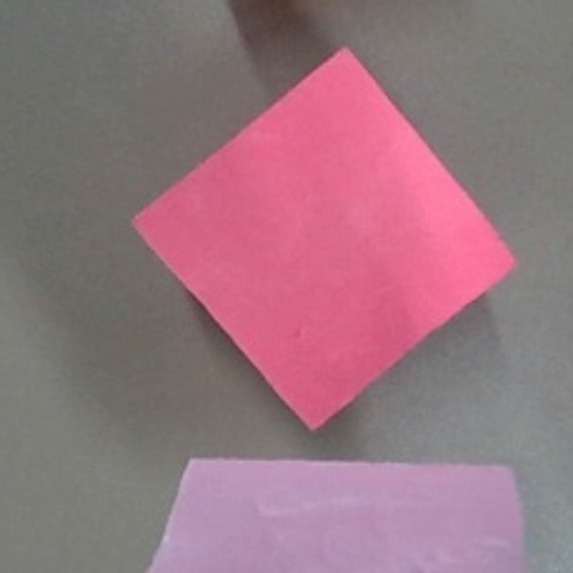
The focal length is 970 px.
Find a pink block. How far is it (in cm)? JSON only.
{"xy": [326, 238], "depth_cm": 21.0}
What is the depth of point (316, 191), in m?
0.208
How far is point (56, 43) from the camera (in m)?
0.255
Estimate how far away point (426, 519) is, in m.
0.151
